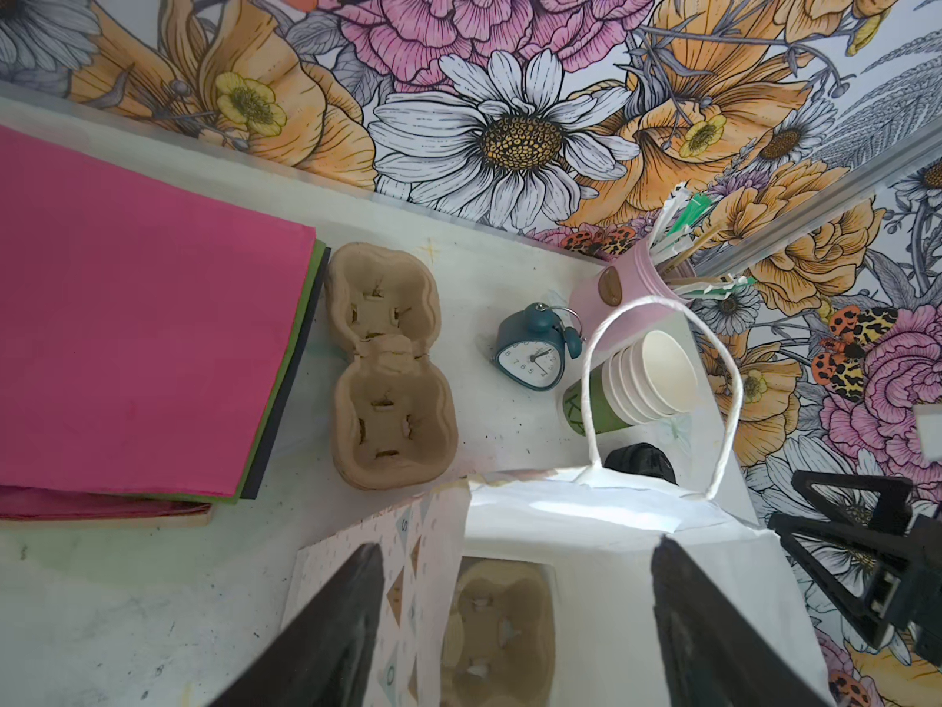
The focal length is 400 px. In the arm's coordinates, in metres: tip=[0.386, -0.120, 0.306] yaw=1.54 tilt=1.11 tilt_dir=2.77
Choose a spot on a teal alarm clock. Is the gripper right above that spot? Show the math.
Teal alarm clock: at (536, 340)
Spot straight below the gripper: (448, 576)
Error right in the image ≈ 0.172 m
Error up in the image ≈ 0.225 m
Image right, in the arm's axes = (cos(yaw), sin(yaw)) = (cos(1.54), sin(1.54)) = (0.031, 1.000)
Image up, in the arm's axes = (-sin(yaw), cos(yaw)) = (-1.000, 0.031)
Move = error right × image right + error up × image up = 0.172 × (0.031, 1.000) + 0.225 × (-1.000, 0.031) = (-0.220, 0.179) m
Target = tip + move = (0.386, -0.120) + (-0.220, 0.179) = (0.166, 0.059) m
Length of the move = √((-0.220)² + 0.179²) = 0.284 m
Lined up (within 0.02 m)? 0.284 ≥ 0.02, so no
